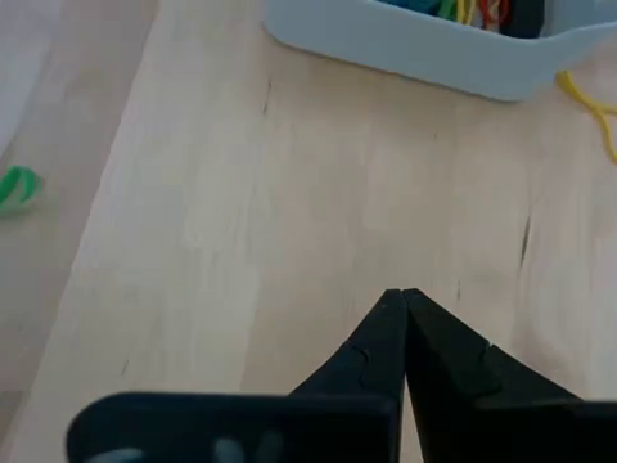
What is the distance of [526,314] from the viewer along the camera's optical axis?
0.220 m

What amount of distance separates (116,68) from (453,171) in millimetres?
199

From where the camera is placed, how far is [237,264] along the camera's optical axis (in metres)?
0.221

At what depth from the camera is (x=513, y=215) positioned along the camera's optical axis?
0.766 ft

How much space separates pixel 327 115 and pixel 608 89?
0.191m

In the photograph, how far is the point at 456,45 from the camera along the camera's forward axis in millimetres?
209

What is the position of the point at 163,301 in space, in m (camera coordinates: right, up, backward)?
(-0.071, -0.035, -0.215)

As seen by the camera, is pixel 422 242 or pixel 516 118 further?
pixel 516 118

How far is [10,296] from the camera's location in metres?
0.213

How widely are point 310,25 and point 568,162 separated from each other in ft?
0.574

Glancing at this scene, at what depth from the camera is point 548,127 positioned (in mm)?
248

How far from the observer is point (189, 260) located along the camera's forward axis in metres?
0.220

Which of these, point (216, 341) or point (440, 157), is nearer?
point (216, 341)

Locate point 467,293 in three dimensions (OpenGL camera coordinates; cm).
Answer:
(8.8, -3.4, -22.1)

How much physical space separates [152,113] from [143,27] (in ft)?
0.181

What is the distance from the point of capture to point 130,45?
247 millimetres

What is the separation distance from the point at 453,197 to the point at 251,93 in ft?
0.429

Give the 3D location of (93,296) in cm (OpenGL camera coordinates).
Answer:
(-10.5, -3.2, -21.4)

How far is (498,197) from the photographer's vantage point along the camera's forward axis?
236mm

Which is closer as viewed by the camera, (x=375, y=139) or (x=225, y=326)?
(x=225, y=326)

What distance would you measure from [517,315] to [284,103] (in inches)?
7.01
